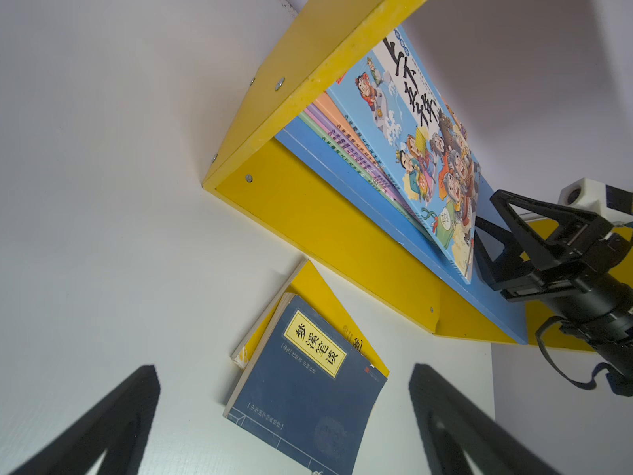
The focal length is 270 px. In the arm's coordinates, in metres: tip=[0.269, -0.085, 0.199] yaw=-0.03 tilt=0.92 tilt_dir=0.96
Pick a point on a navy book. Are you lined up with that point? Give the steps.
Navy book: pixel (306, 394)
Going straight down, the gripper lands at: (161, 333)
Offset right in the image ≈ 0.158 m
Offset up in the image ≈ -0.068 m
Image right, in the arm's axes = (cos(yaw), sin(yaw)) = (cos(-0.03), sin(-0.03)) = (1.000, -0.030)
Image up, in the arm's axes = (-sin(yaw), cos(yaw)) = (0.030, 1.000)
Move = offset right × image right + offset up × image up = 0.158 × (1.000, -0.030) + (-0.068) × (0.030, 1.000) = (0.156, -0.073) m
Goal = tip + move = (0.269, -0.085) + (0.156, -0.073) = (0.425, -0.158) m
Distance to move = √(0.156² + (-0.073)²) = 0.172 m
Lined up (within 0.02 m)? 0.172 ≥ 0.02, so no
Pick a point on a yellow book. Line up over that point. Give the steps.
Yellow book: pixel (315, 296)
Going straight down, the gripper lands at: (161, 333)
Offset right in the image ≈ 0.183 m
Offset up in the image ≈ 0.034 m
Image right, in the arm's axes = (cos(yaw), sin(yaw)) = (cos(-0.03), sin(-0.03)) = (1.000, -0.030)
Image up, in the arm's axes = (-sin(yaw), cos(yaw)) = (0.030, 1.000)
Move = offset right × image right + offset up × image up = 0.183 × (1.000, -0.030) + 0.034 × (0.030, 1.000) = (0.184, 0.029) m
Goal = tip + move = (0.269, -0.085) + (0.184, 0.029) = (0.453, -0.056) m
Distance to move = √(0.184² + 0.029²) = 0.186 m
Lined up already (within 0.02 m)? 0.186 ≥ 0.02, so no
